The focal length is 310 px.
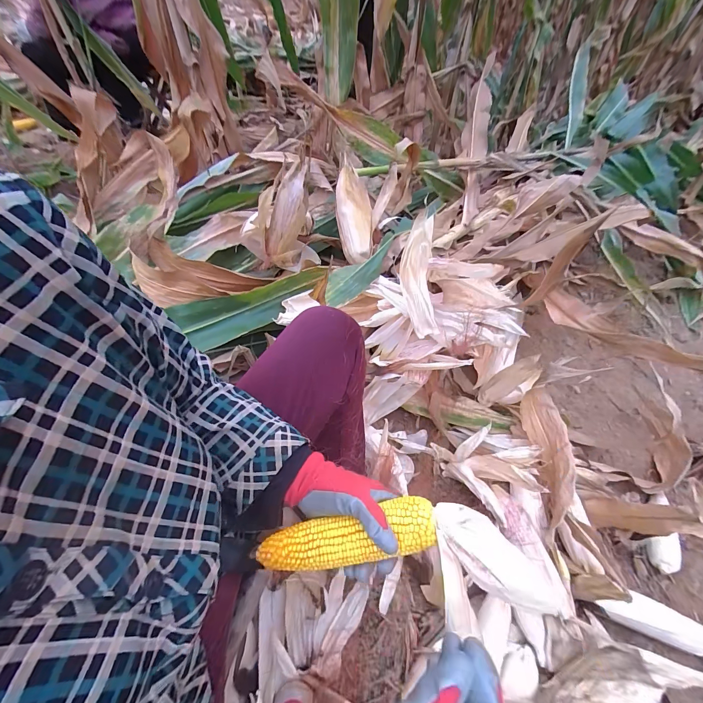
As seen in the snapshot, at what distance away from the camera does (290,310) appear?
27.41 inches

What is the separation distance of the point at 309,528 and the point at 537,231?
930mm

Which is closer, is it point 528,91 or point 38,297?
point 38,297

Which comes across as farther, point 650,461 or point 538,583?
point 650,461

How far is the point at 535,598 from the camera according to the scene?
1.059 ft

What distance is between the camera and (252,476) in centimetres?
35.4

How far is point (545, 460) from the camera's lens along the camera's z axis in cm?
67.3

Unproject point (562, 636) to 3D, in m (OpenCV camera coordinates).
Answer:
(0.351, 0.474, 0.514)

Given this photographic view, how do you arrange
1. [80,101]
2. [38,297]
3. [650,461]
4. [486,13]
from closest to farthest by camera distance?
1. [38,297]
2. [80,101]
3. [650,461]
4. [486,13]

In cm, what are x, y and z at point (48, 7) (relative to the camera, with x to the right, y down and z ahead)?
(-124.8, -141.7, 127.2)

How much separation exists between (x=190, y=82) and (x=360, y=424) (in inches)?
44.88

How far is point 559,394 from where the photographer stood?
96.5cm

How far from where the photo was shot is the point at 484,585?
1.047 feet

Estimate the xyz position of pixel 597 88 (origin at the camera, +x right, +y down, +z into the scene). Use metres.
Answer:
(1.388, -1.487, 1.743)

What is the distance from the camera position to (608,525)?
65.4cm

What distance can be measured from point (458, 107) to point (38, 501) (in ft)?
5.555

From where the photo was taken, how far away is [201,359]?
39.6 centimetres

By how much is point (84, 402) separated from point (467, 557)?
36.5 centimetres

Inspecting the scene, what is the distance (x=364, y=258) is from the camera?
79.3cm

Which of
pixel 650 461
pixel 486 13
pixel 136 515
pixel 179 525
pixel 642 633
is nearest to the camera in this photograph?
pixel 136 515

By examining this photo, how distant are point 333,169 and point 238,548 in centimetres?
116.3

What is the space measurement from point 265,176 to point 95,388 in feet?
3.277
